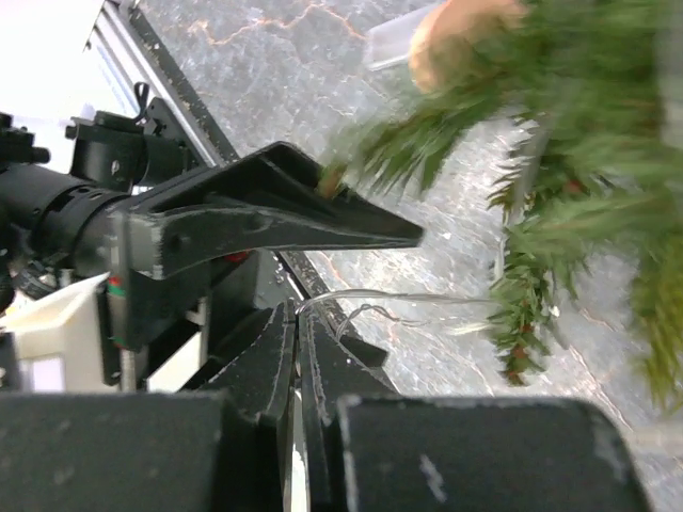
Prompt: Where along the depth axis is pixel (x=491, y=355), counting from the camera?
a: 1376 mm
b: 719 mm
c: 375 mm
d: 2636 mm
Response: c

Prompt: How far from the camera would you say pixel (x=17, y=237) is?
a: 188 mm
b: 130 mm
c: 393 mm
d: 272 mm
Response: a

Prompt: Using depth, how far is pixel (x=185, y=80) from pixel (x=491, y=355)?
a: 124 mm
b: 935 mm
c: 476 mm
d: 243 mm
Response: c

Prompt: I need to know: is pixel (x=73, y=330) nearer the camera than pixel (x=499, y=249) is?
a: No
b: Yes
Response: b

Prompt: How far off is pixel (x=541, y=458) from whoever took this picture?
a: 59 mm
b: 32 mm
Response: b

Prompt: Let me know the depth of pixel (x=104, y=364).
a: 639 mm
b: 403 mm
c: 160 mm
d: 254 mm
Response: c

Prompt: 260 mm: is pixel (x=185, y=80) farther than that from the camera?
a: Yes
b: No
Response: a

